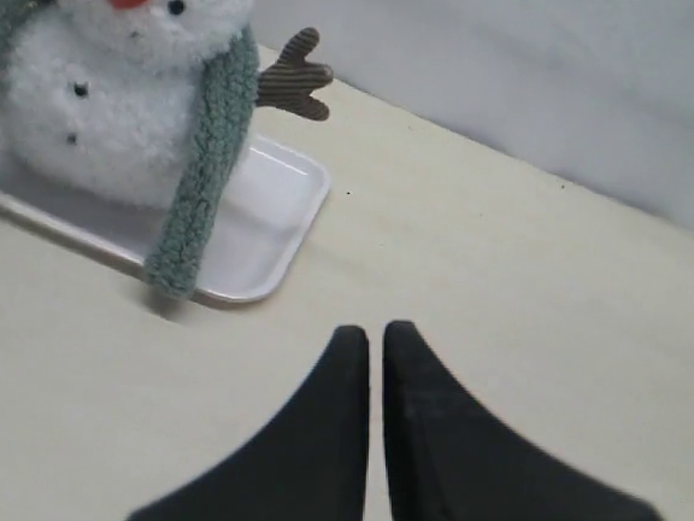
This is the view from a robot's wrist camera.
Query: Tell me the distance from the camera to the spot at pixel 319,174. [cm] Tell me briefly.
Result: Roughly 49.3 cm from the viewpoint.
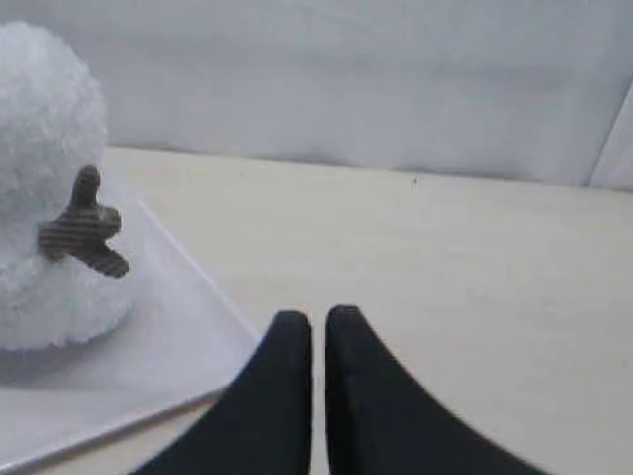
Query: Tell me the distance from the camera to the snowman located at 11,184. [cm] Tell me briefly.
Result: Roughly 33.5 cm from the viewpoint.
